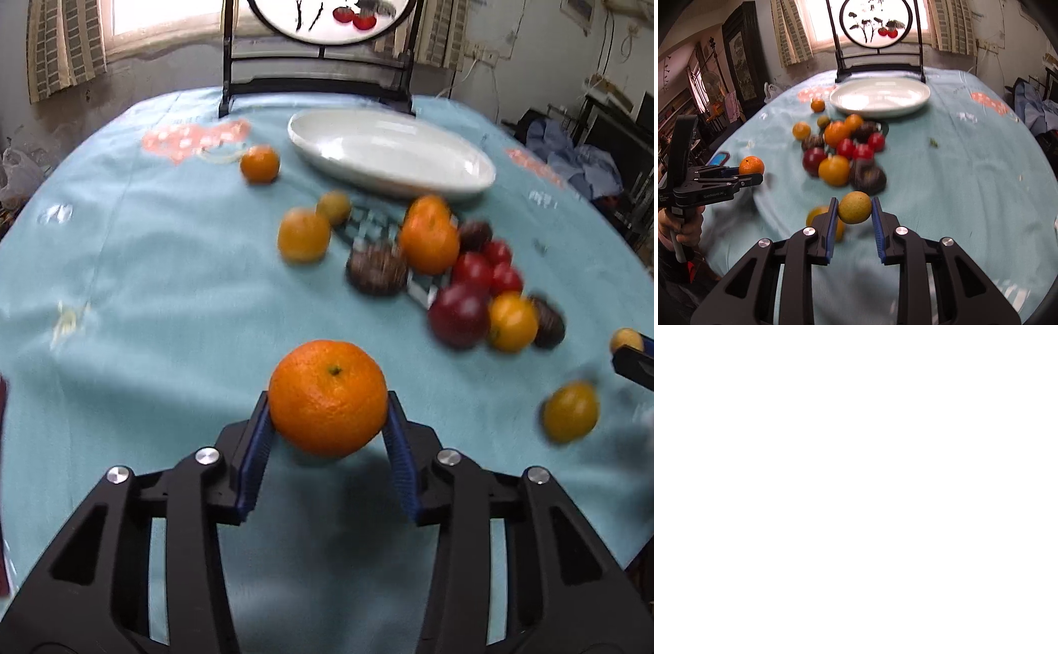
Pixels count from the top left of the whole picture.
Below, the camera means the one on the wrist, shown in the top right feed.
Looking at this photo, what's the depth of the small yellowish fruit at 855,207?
Roughly 10.6cm
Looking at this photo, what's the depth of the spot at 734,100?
Roughly 136.6cm
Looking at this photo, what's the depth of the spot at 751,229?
Roughly 16.0cm
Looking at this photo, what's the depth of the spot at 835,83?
Roughly 56.2cm
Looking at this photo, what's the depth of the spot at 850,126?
Roughly 26.5cm
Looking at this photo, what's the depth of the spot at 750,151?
Roughly 31.2cm
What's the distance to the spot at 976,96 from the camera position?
Roughly 32.2cm
